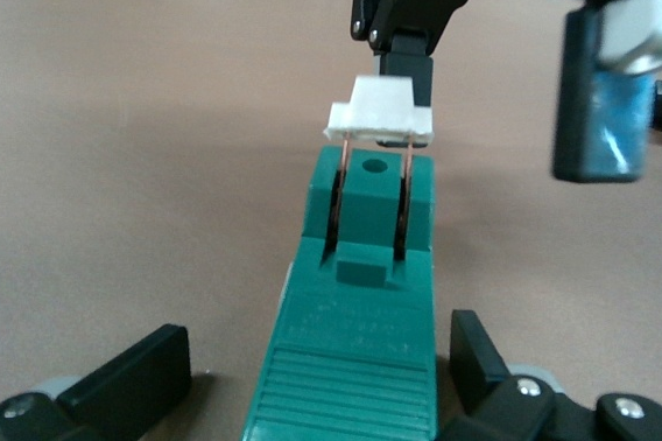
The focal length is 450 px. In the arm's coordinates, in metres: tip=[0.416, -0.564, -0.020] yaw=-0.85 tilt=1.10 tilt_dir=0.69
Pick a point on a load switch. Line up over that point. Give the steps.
Load switch: at (359, 347)
Going straight down, the gripper lands at: (316, 336)
Offset right in the image: about 0.013 m
Offset up in the image: about -0.032 m
Image right, in the arm's axes = (cos(yaw), sin(yaw)) = (cos(-0.85), sin(-0.85)) = (0.660, -0.751)
Image up, in the arm's axes = (-sin(yaw), cos(yaw)) = (0.751, 0.660)
Move = offset right * image right + offset up * image up = 0.013 * (0.660, -0.751) + (-0.032) * (0.751, 0.660) = (-0.015, -0.031) m
Target = tip + move = (0.416, -0.564) + (-0.015, -0.031) = (0.401, -0.595) m
Length of the move = sqrt((-0.015)^2 + (-0.031)^2) = 0.034 m
Lined up to begin with (within 0.02 m)? 0.034 >= 0.02, so no
